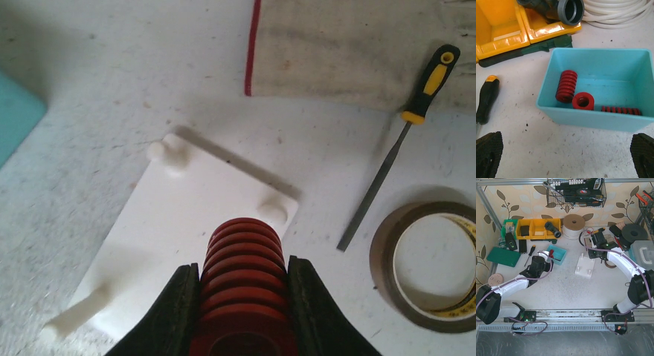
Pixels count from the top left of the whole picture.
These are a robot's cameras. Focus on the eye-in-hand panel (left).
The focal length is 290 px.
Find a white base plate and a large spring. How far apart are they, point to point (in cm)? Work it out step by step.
White base plate: pixel (178, 215), depth: about 23.1 cm
Large spring: pixel (242, 278), depth: about 8.3 cm
Offset in the image plane: about 4.7 cm
Depth offset = 23.1 - 8.3 = 14.8 cm
Total distance = sqrt(offset in the image plane^2 + depth offset^2) = sqrt(4.7^2 + 14.8^2) = 15.5 cm
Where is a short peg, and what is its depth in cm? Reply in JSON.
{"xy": [274, 211], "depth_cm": 23.2}
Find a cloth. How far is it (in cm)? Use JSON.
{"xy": [349, 44], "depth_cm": 23.4}
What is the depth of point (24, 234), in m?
0.237
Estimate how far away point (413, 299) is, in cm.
23.2
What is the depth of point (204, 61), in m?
0.250
